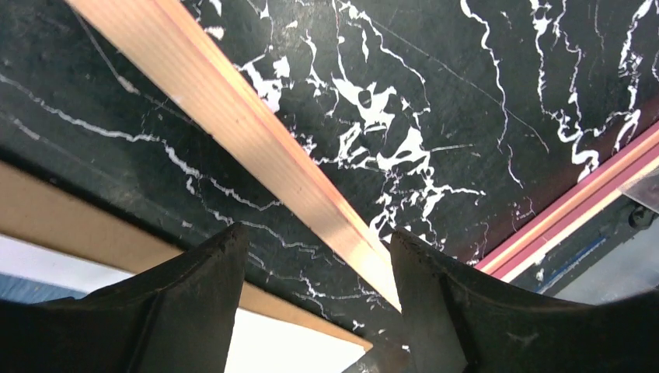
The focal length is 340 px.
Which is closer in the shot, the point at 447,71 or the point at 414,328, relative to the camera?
the point at 414,328

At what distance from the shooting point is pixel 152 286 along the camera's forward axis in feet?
0.258

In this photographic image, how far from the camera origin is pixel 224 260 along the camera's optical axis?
4.44 inches

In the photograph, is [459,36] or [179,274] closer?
[179,274]

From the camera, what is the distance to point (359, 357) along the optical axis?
282 millimetres

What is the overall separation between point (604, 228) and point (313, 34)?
404 millimetres

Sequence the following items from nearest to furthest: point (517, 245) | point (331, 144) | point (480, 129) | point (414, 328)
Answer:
point (414, 328)
point (331, 144)
point (480, 129)
point (517, 245)

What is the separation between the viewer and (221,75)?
0.102 meters

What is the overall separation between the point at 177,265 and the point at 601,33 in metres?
0.246

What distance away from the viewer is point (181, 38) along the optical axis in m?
0.092

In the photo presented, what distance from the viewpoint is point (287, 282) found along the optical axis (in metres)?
0.197

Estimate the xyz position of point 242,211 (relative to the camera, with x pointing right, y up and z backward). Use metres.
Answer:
(-0.038, -0.010, -0.157)

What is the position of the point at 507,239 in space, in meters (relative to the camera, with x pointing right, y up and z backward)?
(0.155, -0.042, -0.280)

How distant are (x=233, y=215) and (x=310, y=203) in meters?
0.039

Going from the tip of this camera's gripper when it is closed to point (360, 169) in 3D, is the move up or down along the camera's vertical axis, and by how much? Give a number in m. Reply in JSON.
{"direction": "up", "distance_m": 0.028}

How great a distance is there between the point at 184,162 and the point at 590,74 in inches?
9.40

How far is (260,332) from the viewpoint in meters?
0.207

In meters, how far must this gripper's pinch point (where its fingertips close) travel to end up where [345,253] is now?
0.029

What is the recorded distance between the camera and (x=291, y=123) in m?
0.142

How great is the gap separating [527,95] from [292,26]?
0.147 metres

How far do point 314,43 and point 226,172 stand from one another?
63mm

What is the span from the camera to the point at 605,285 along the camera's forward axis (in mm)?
495

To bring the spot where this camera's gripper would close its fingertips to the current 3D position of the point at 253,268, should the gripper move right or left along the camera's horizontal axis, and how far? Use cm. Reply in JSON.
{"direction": "left", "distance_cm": 3.5}

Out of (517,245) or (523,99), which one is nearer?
(523,99)

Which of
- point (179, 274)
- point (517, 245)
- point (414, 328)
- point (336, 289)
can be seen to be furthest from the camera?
point (517, 245)

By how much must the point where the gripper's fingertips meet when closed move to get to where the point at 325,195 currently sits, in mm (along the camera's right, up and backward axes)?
(3, 15, 5)

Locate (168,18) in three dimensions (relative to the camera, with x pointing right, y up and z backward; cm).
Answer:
(-4.1, 4.6, -8.8)
